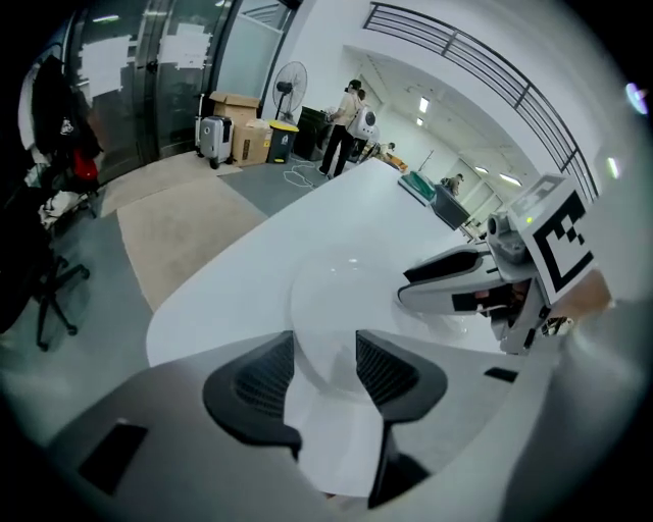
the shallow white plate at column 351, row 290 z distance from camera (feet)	0.5
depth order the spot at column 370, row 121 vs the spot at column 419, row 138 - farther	spot at column 419, row 138
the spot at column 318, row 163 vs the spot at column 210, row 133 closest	spot at column 210, row 133
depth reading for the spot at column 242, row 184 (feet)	4.6
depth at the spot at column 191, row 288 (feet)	0.3
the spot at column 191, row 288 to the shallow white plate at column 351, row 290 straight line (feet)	0.4
